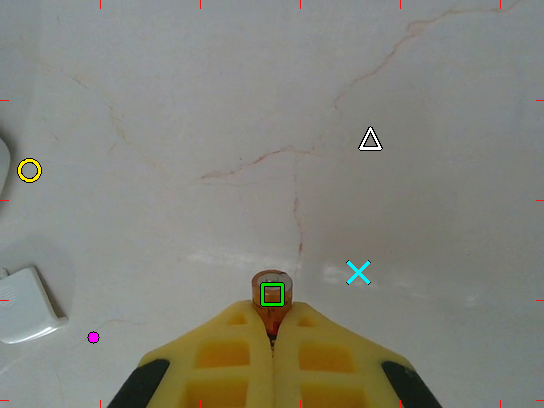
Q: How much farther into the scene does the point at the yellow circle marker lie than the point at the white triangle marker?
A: about 4.6 centimeters
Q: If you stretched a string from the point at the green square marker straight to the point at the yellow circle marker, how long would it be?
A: about 13.2 centimeters
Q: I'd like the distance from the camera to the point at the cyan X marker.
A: about 11.5 centimeters
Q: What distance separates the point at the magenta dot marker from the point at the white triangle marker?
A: about 16.1 centimeters
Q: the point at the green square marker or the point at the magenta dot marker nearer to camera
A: the point at the green square marker
